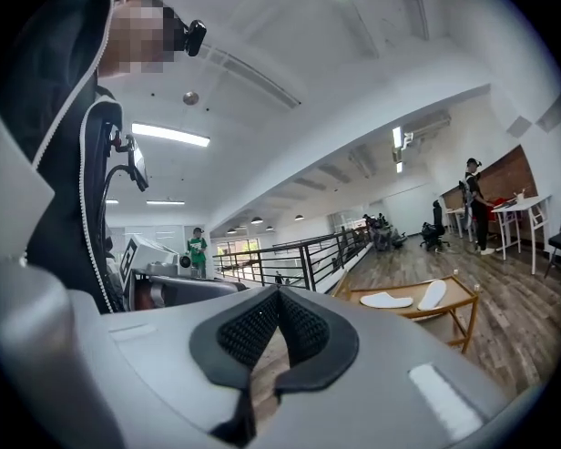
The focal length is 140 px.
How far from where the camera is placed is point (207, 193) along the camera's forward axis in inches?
207.60

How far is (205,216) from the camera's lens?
5.32m

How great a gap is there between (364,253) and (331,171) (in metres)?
3.36

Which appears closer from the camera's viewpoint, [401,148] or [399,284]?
[399,284]

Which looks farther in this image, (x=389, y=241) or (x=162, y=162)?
(x=389, y=241)

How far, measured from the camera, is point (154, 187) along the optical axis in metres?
3.74

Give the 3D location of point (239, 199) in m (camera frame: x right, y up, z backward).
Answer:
(-1.088, 0.657, -3.570)

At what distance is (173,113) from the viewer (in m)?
1.70

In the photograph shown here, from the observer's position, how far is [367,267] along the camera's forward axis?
308.2 centimetres

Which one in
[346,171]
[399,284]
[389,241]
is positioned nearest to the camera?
[399,284]

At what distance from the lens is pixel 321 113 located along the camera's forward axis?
1.77m

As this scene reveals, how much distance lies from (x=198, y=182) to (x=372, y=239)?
22.274 ft

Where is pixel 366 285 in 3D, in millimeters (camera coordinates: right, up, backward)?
(1529, -1102, -2123)

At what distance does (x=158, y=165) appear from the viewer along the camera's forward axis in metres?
2.88

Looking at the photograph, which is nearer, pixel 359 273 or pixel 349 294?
pixel 349 294

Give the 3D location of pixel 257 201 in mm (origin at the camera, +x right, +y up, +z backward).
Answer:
(-555, 544, -3228)

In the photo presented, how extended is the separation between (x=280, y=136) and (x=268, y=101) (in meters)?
0.71

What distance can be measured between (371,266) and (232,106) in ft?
15.35

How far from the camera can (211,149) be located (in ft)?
9.83

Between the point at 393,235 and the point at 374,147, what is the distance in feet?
9.95

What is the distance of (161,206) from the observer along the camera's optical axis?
13.901 feet

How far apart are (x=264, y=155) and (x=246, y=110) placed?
0.99m

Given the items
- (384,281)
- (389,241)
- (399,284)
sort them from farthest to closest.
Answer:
(389,241)
(384,281)
(399,284)
